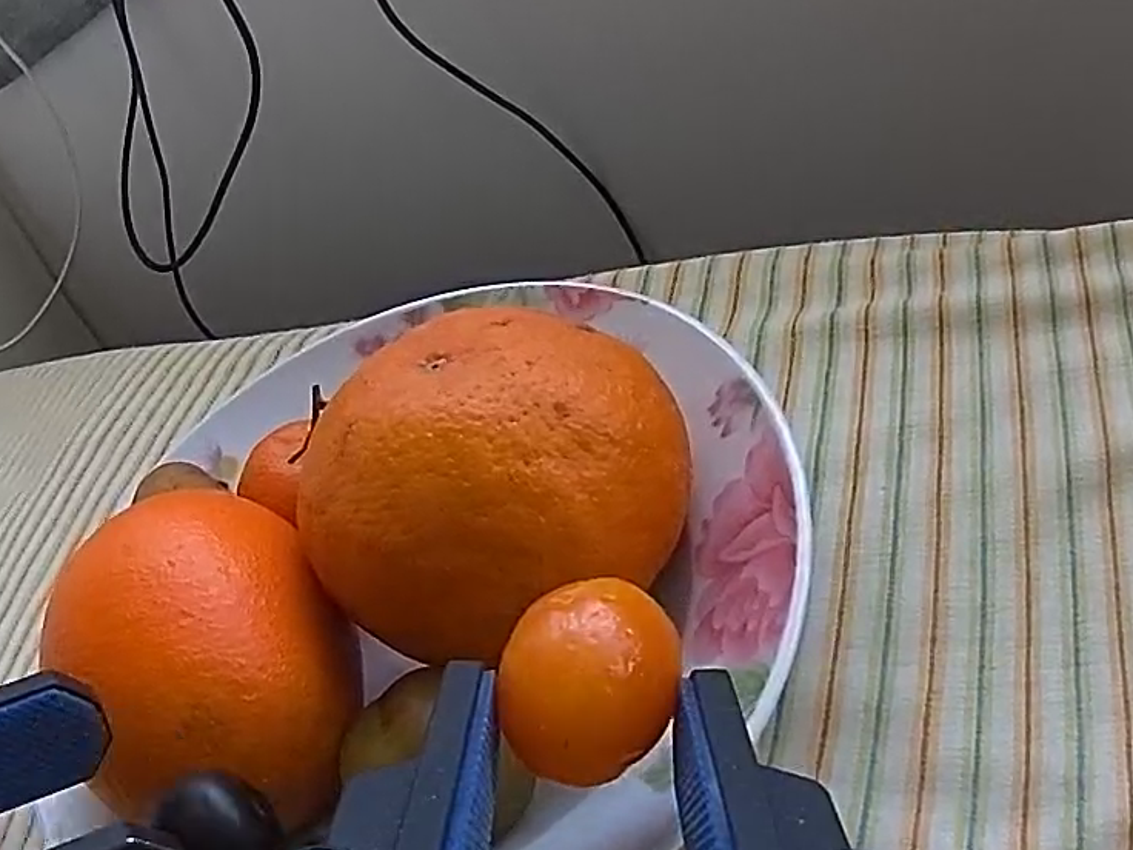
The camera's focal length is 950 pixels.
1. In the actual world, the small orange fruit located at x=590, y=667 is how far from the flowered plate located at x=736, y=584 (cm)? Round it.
I'd say 6 cm.
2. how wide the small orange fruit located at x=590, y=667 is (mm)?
Maybe 26 mm.
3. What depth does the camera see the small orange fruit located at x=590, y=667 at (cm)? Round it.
I'd say 11 cm.
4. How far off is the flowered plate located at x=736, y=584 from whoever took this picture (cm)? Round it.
16 cm.
